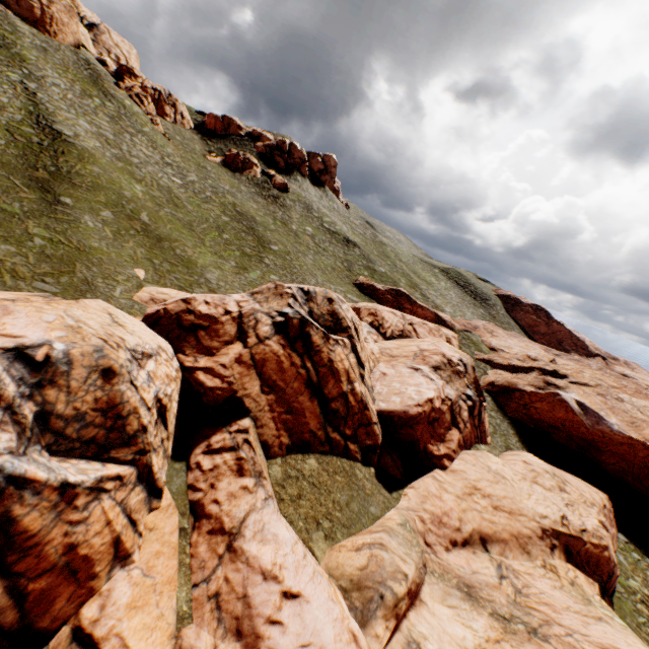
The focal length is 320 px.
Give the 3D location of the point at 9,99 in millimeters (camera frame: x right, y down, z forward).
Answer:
(-29109, -20766, 30000)

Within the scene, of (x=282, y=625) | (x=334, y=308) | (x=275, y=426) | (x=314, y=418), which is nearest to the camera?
(x=282, y=625)

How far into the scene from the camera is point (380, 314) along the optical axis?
36.9 metres

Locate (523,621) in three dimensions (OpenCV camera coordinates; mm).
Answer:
(9590, 14275, 15617)

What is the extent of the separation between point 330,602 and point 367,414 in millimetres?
11356

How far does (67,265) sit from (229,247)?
54.4 ft

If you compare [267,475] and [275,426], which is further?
[275,426]

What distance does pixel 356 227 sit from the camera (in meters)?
69.6

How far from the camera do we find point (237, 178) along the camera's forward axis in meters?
54.3

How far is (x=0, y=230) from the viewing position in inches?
803

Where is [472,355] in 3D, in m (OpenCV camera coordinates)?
(21.65, 4.54, 47.62)

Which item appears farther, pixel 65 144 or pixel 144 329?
pixel 65 144

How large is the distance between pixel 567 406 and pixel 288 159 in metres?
60.6

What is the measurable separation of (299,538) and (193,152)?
55513mm

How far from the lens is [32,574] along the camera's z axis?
30.6 feet

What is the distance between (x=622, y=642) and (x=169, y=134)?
225 feet

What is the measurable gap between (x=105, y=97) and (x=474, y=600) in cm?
6212

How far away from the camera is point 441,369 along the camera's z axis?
95.5ft

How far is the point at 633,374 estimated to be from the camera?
74.2m

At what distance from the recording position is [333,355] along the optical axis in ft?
72.9

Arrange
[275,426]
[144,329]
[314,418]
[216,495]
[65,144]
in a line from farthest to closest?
[65,144] > [314,418] > [275,426] > [144,329] > [216,495]

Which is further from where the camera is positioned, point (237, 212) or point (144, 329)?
point (237, 212)

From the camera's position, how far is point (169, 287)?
25.6 m
